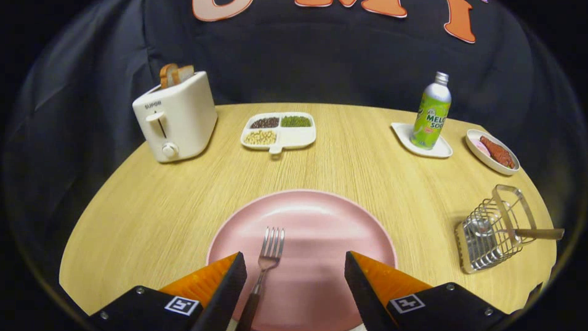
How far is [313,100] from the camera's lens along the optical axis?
681 mm

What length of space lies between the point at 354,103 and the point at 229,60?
0.487m

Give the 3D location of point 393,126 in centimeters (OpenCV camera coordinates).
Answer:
(25.2, -11.8, 46.1)

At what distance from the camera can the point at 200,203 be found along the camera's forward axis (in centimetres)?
29.5

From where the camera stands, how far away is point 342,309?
0.503 feet

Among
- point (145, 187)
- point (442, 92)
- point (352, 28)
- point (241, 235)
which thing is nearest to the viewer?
point (241, 235)

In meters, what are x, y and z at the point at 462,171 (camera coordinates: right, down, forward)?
(0.366, 0.009, 0.324)

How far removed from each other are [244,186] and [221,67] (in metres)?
0.599

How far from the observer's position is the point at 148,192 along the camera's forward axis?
1.039 ft

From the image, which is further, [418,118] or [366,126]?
[366,126]

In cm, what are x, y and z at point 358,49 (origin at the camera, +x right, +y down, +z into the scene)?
(20.1, -42.4, 51.2)

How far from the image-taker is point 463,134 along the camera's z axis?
0.446 meters

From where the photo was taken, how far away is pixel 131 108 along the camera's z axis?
0.622m

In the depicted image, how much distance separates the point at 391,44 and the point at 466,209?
0.571 meters

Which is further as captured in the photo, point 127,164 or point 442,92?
point 127,164

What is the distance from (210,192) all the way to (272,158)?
5.50 inches

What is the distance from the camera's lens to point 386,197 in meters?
0.291

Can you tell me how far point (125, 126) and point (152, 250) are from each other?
29.60 inches

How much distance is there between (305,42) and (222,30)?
1.009ft

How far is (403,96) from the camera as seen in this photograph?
23.26 inches

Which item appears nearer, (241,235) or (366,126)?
(241,235)

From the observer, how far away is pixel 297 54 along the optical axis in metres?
0.570

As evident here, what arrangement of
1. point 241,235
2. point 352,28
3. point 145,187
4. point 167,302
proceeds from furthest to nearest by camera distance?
point 352,28 > point 145,187 > point 241,235 > point 167,302
